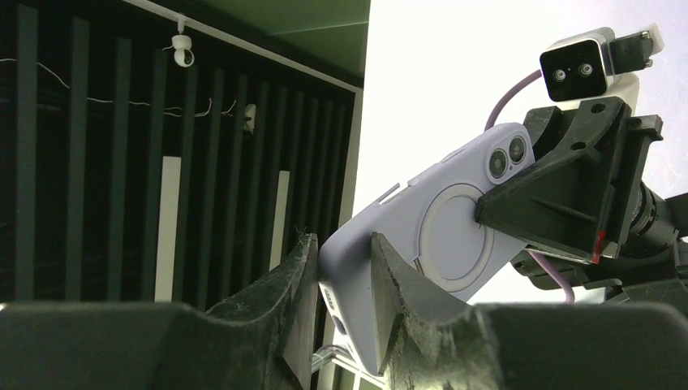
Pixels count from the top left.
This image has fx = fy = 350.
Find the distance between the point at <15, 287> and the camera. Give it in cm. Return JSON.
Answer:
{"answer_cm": 132.6}
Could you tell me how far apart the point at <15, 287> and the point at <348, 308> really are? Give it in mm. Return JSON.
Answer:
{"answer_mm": 1754}
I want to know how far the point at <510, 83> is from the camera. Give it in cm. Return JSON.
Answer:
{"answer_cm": 74.0}
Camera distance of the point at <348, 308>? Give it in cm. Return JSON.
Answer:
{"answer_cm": 14.8}
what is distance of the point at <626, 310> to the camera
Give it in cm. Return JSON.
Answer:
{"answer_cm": 3.3}
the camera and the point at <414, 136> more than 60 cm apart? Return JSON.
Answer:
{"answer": true}
